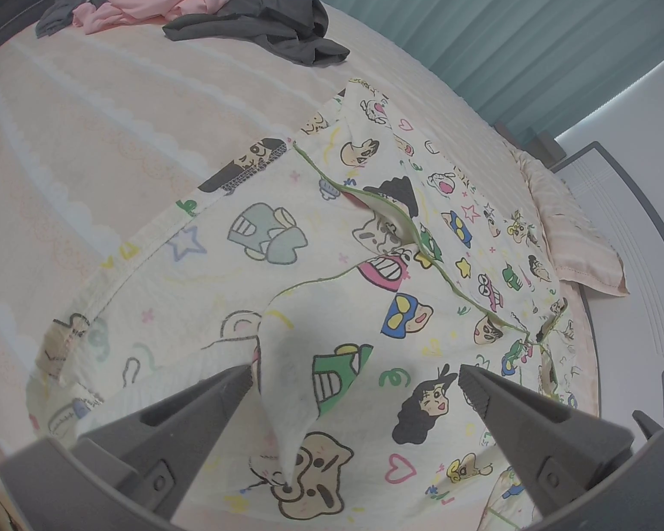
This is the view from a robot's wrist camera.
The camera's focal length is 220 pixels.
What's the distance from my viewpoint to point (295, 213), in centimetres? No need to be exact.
15 centimetres.
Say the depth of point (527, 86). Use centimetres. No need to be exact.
79 centimetres.
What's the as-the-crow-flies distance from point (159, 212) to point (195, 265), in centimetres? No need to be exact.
4 centimetres.
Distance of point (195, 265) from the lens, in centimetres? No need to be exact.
11 centimetres.
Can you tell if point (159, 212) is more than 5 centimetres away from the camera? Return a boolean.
True
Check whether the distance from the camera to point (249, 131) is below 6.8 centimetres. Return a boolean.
False
